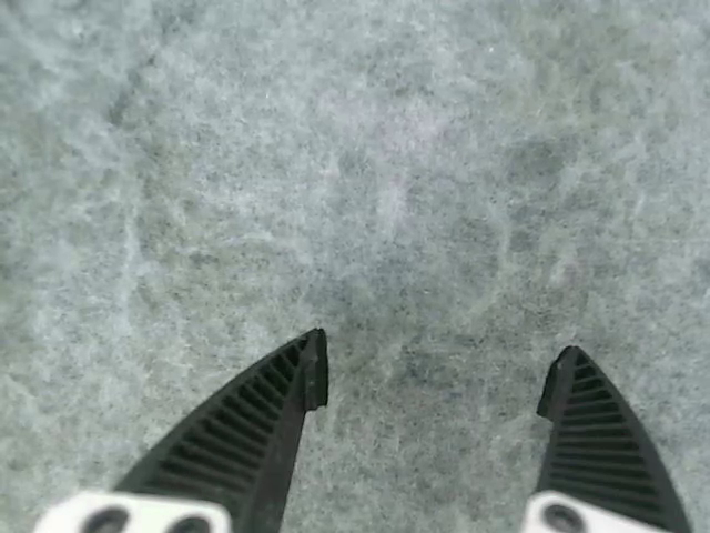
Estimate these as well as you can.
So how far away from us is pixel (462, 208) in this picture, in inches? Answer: Estimated at 6 in.
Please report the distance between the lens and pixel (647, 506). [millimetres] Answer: The camera is 79 mm from pixel (647, 506).
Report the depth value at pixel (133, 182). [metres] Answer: About 0.14 m.
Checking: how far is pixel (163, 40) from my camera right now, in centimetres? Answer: Looks like 14 cm.
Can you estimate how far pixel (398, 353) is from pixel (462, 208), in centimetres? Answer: 5 cm
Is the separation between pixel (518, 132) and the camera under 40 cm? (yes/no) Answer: yes
